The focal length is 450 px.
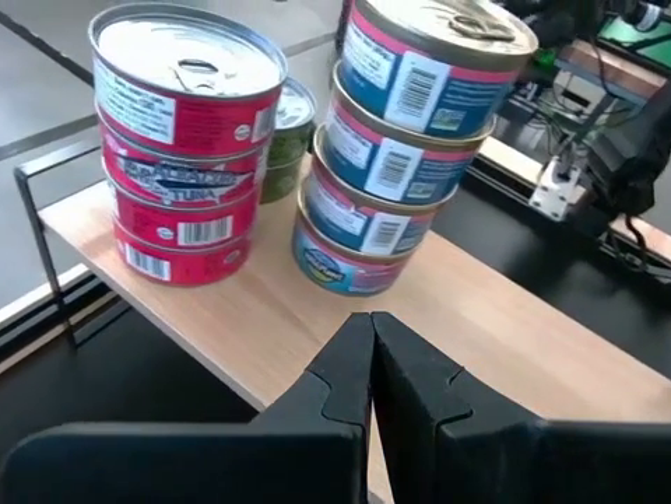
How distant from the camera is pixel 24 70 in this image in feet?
6.765

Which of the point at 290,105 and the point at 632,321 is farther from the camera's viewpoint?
the point at 632,321

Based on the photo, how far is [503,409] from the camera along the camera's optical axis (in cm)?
6.2

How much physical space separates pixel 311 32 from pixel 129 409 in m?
3.171

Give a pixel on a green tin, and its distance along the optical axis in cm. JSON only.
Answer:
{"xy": [295, 119], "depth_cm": 30.7}

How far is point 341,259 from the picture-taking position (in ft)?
0.884

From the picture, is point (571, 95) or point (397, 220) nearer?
point (397, 220)

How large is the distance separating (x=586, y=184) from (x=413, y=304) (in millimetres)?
466

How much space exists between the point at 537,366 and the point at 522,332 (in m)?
0.025

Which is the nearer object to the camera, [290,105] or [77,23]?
[290,105]

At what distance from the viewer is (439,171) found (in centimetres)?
22.1

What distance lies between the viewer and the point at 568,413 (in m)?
0.276

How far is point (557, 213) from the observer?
0.653m

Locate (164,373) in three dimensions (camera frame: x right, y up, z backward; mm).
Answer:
(-147, -104, -385)

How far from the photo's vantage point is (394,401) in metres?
0.078

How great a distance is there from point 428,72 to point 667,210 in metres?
2.806

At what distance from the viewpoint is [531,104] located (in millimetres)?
2475

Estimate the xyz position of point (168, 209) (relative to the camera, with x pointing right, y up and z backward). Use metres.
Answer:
(-0.085, 0.022, -0.229)
